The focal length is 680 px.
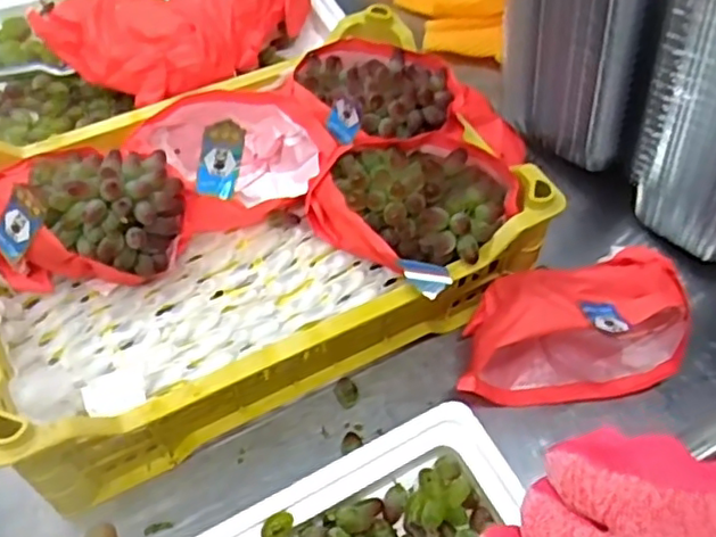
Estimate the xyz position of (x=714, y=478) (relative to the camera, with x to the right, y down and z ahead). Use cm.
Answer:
(7.3, 4.3, 14.1)

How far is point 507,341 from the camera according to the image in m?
0.544

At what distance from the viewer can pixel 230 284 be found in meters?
0.593

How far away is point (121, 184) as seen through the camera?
530 mm

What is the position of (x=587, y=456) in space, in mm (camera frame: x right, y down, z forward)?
(51, 42, 152)

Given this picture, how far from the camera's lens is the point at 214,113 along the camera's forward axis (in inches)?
26.09

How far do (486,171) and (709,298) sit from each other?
0.835 feet

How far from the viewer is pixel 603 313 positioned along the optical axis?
0.547 metres

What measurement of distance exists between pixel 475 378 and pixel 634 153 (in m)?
0.283

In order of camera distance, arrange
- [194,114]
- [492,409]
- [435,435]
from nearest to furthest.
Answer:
[435,435]
[492,409]
[194,114]

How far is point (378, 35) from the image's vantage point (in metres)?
0.687

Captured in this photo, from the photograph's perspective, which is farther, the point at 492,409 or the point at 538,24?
the point at 538,24

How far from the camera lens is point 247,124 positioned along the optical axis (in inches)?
26.12

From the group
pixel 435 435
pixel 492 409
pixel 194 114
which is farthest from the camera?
pixel 194 114

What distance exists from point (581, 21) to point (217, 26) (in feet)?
1.204

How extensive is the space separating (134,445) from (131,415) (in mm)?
68

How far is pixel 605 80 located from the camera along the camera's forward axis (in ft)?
2.140

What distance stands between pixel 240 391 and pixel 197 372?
3.8 centimetres

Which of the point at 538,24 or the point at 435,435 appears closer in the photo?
the point at 435,435

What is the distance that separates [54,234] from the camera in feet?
1.748

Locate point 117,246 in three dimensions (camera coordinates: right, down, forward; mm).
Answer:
(-191, -18, 539)

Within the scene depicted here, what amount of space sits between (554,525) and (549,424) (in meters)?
0.442
